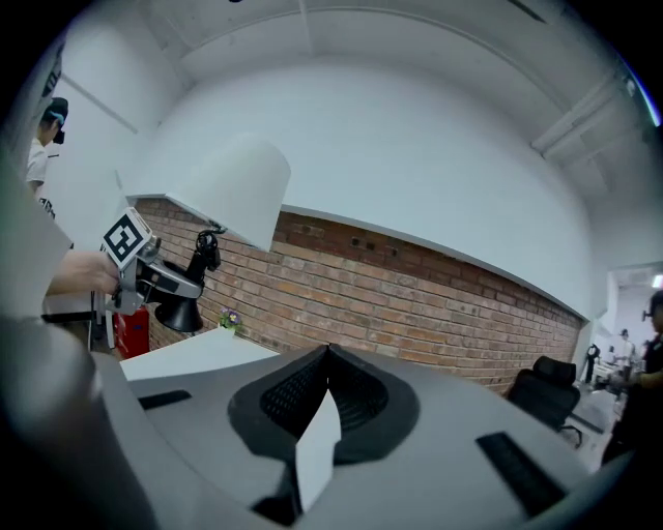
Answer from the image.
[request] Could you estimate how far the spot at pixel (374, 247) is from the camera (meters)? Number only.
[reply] 0.711
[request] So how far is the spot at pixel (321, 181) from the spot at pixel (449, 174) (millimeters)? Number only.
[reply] 601
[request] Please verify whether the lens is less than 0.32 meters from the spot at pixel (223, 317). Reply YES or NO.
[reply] NO.
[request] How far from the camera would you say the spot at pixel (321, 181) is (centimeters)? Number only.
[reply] 60.2
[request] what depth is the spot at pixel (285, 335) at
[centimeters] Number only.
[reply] 70.9
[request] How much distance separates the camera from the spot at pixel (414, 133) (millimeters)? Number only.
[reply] 592
